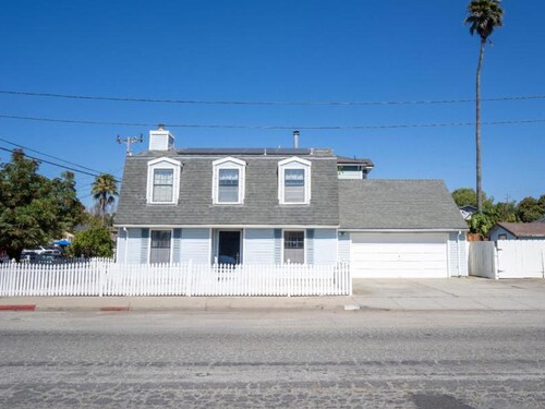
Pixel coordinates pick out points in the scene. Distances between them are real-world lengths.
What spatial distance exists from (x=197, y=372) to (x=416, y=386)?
2.95m

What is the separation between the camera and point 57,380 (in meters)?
6.11

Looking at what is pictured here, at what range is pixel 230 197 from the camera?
2027 cm

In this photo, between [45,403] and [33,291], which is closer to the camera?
[45,403]

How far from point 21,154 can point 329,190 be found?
12714 millimetres

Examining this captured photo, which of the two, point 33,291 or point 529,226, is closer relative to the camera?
point 33,291

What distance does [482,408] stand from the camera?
4770mm

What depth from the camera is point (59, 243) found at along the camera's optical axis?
50.6 m

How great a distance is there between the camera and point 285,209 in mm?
19648

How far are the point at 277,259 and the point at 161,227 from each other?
5.13 m

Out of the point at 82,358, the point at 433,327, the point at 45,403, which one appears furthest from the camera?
the point at 433,327

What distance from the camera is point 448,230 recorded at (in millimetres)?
22651

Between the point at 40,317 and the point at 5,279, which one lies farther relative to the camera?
the point at 5,279

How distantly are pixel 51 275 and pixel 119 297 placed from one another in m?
2.51

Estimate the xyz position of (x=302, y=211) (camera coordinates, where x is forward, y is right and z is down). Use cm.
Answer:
(1955, 131, 28)

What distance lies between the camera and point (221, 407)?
4.99 meters

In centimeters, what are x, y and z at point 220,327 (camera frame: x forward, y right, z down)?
(1016, -114, 273)

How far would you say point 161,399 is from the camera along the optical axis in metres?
5.28

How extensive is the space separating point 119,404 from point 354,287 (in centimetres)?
1399

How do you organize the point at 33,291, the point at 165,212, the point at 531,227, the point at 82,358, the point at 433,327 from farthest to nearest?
the point at 531,227 → the point at 165,212 → the point at 33,291 → the point at 433,327 → the point at 82,358

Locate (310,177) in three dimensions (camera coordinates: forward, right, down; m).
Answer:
(20.18, 1.69, -1.22)

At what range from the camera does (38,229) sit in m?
17.5

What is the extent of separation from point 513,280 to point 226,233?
13.5 meters
